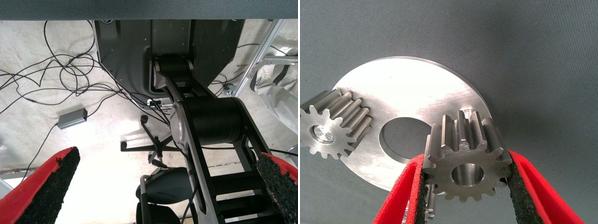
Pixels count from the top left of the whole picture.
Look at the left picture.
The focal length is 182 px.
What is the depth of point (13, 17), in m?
0.108
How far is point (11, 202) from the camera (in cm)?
6.0
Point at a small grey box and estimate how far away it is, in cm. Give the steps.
Pixel: (72, 118)
Edges: (57, 124), (87, 113)
Size in pixels = √((87 - 57)² + (124 - 113)²) = 32 px
Physical size ≈ 22.5 cm
Distance = focal length · physical size / size in pixels = 182 · 22.5 / 32 = 128.0 cm
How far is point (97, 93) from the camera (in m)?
1.244
